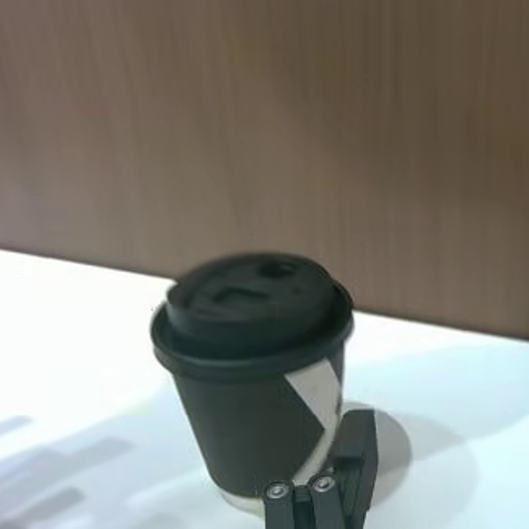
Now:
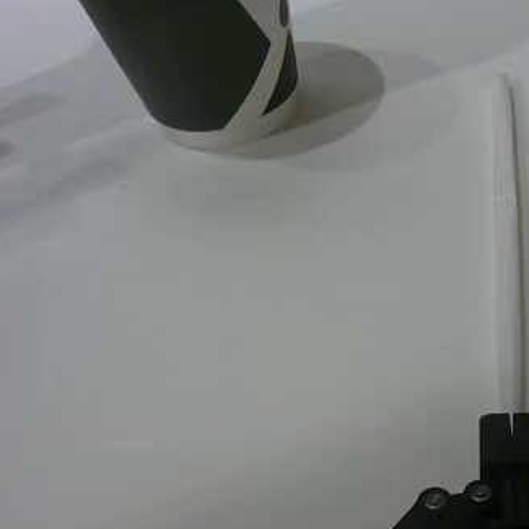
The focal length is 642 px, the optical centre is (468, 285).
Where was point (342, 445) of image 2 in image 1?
out of view
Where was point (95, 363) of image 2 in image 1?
out of view
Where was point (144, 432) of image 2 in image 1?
out of view
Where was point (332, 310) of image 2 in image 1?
out of view
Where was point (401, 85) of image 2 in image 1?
[426, 453]
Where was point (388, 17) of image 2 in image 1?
[415, 379]
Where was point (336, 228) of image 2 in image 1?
out of view
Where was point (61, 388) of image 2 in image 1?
out of view
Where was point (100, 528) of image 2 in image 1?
out of view
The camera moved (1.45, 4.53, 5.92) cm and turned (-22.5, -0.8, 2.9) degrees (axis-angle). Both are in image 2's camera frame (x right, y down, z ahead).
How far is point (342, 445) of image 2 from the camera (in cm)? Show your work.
In image 1: out of view, so can't triangulate
Depth: about 18.2 cm
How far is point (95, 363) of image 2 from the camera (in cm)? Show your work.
In image 1: out of view, so can't triangulate
Depth: about 20.3 cm
